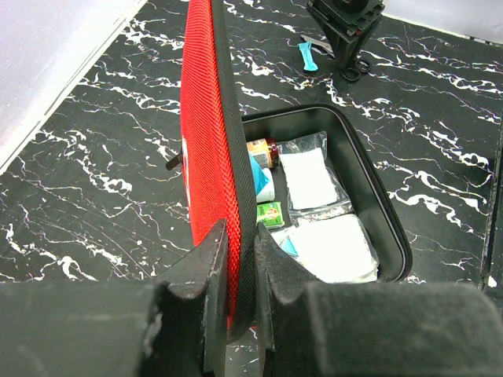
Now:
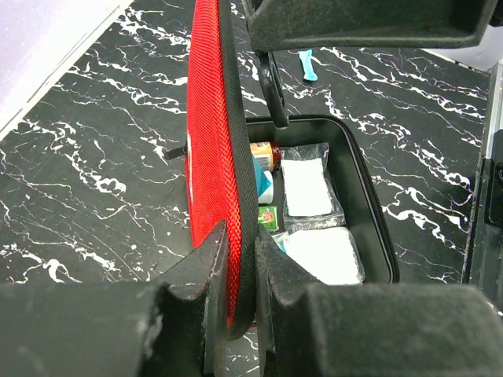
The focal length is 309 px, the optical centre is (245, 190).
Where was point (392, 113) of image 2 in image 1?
[399, 96]
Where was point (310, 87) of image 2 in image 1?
[310, 78]
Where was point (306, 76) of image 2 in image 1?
[306, 67]
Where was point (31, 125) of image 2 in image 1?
[47, 134]
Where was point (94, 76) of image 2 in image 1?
[102, 85]
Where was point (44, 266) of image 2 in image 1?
[58, 263]
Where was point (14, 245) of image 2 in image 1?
[32, 244]
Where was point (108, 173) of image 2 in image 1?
[116, 175]
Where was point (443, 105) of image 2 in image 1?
[456, 84]
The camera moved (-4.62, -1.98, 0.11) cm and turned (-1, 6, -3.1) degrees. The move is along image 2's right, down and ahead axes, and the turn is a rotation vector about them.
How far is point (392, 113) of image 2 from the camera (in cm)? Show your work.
In image 1: (399, 96)
Lens distortion: small
Without the rotation = (399, 96) rotated by (1, -6, 3.1) degrees = (366, 102)
Disparity in x = 366 - 392 = -26 px
Pixels from centre = 366 - 245 = 121 px
Depth = (focal length × move right - pixels from centre × move ahead) / disparity = (309 × (-4.62) - 121 × 0.11) / (-26) = (-1427.58 - 13.31) / (-26) = -1440.89 / (-26) = 55.4 cm
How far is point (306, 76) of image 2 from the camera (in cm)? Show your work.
In image 1: (306, 67)
Lens distortion: small
Without the rotation = (306, 67) rotated by (1, -6, 3.1) degrees = (280, 65)
Disparity in x = 280 - 306 = -26 px
Pixels from centre = 280 - 245 = 35 px
Depth = (focal length × move right - pixels from centre × move ahead) / disparity = (309 × (-4.62) - 35 × 0.11) / (-26) = (-1427.58 - 3.85) / (-26) = -1431.43 / (-26) = 55.1 cm
